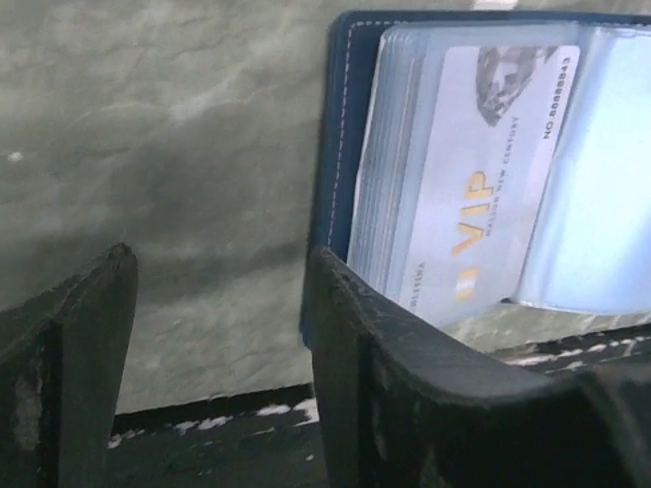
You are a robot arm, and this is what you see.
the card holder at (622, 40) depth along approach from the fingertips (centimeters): 5.6
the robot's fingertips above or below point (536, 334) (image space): above
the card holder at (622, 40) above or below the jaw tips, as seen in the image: above
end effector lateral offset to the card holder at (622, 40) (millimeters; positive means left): -115
